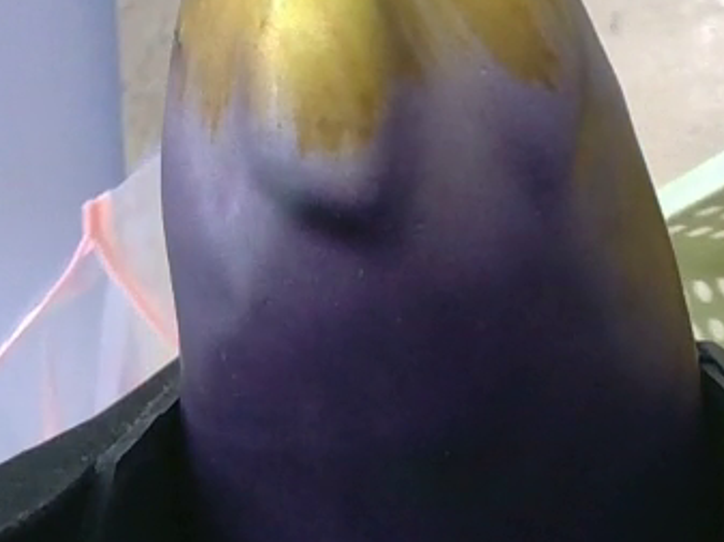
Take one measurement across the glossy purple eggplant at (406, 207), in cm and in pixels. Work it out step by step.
Actual span: about 5.1 cm
Edge pixels: (165, 230), (649, 185)
Span in pixels = sqrt((649 - 165)^2 + (230 - 185)^2) = 486 px
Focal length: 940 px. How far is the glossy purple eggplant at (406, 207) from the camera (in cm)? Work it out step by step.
Distance = focal length * actual span / span in pixels = 940 * 5.1 / 486 = 9.9 cm
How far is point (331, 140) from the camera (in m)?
0.08
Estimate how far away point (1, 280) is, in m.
0.69
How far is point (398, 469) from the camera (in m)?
0.09
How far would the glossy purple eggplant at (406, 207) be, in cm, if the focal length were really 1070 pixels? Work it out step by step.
Distance = focal length * actual span / span in pixels = 1070 * 5.1 / 486 = 11.2 cm
